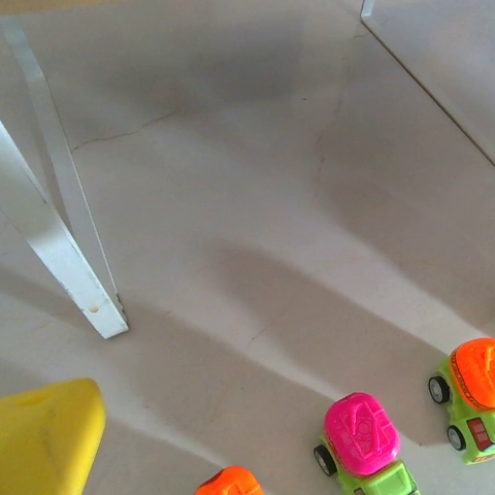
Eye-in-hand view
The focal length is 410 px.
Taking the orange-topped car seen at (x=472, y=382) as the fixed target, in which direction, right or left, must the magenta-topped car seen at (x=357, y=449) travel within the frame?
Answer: right
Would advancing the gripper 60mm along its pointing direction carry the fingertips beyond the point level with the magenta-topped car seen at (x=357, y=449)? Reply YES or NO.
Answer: YES
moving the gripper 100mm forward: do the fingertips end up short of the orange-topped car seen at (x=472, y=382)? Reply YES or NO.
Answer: NO
